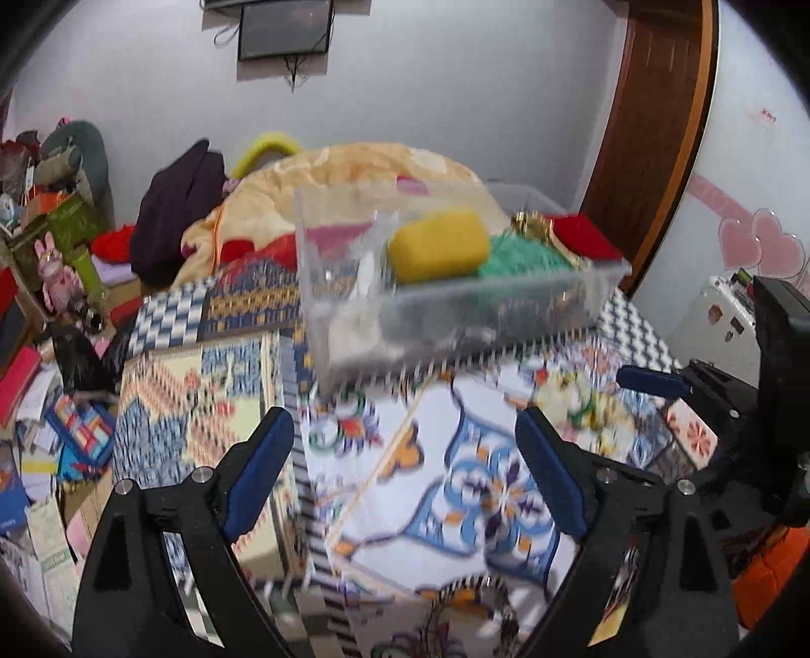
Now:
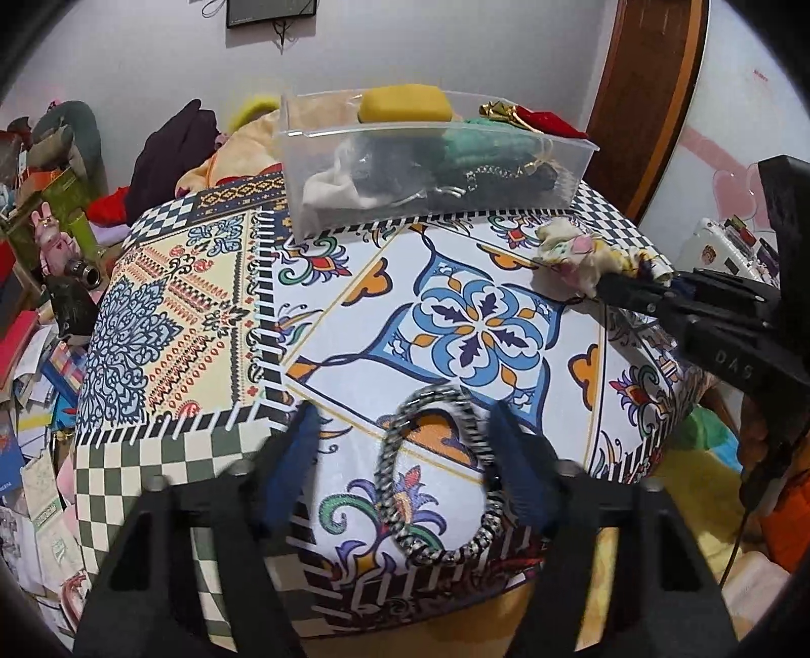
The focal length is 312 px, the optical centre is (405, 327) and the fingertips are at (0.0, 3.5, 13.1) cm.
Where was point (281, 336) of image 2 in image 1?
[321, 514]
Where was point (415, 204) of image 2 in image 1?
[444, 351]
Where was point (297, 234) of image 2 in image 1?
[322, 383]
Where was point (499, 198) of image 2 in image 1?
[528, 331]
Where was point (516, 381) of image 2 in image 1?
[530, 548]
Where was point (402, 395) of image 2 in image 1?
[436, 569]
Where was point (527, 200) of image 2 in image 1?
[554, 326]
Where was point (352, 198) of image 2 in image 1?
[381, 353]
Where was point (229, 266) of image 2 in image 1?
[253, 417]
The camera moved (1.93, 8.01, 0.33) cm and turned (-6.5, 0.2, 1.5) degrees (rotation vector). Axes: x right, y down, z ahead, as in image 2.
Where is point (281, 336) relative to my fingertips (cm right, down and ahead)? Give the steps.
Match in image 1: (321, 514)
Lens distortion: too large to triangulate
Estimated depth: about 14.9 cm
Right of the camera: about -6.3 cm
Down from the camera: about 0.5 cm
Offset = (right, down, depth) - fingertips = (-6.3, 0.5, 14.9) - (0.0, 3.5, 13.1) = (-6.3, -3.0, 1.8) cm
Is that point where the fingertips would close? no
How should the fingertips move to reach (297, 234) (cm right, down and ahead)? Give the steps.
Match in image 1: (322, 383)
Lens distortion: too large to triangulate
Estimated depth: about 19.0 cm
Right of the camera: about -7.1 cm
Down from the camera: about -6.1 cm
Offset = (right, down, depth) - fingertips = (-7.1, -6.1, 19.0) - (0.0, 3.5, 13.1) = (-7.1, -9.6, 5.9) cm
Is that point where the fingertips would close? no
